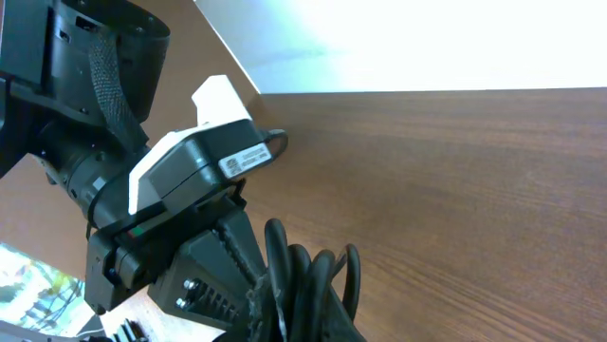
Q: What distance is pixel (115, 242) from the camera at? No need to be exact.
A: 14cm
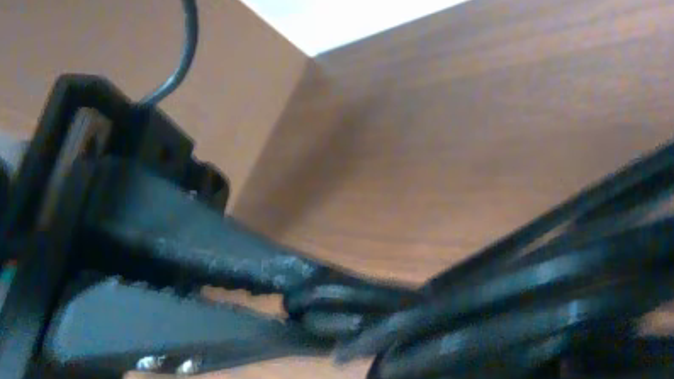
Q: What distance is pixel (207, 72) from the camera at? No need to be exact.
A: 105cm
